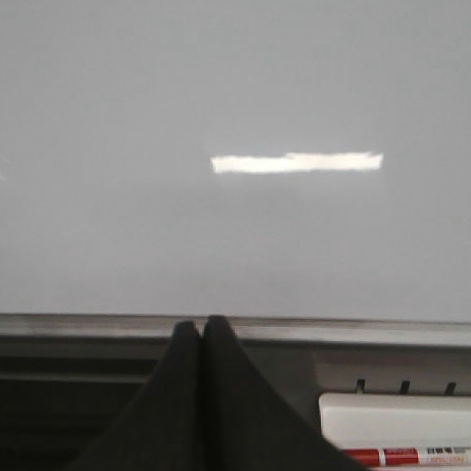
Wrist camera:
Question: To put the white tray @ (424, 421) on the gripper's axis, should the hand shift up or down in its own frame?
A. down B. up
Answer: A.

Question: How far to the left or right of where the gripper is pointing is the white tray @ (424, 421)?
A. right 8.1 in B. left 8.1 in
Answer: A.

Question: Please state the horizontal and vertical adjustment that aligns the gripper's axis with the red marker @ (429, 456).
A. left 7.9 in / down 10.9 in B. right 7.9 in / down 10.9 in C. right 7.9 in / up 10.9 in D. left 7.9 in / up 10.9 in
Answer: B.

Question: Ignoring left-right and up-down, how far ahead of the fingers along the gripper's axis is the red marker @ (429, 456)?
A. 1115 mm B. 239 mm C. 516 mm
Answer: B.

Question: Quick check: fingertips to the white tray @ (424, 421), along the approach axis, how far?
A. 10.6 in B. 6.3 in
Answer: A.

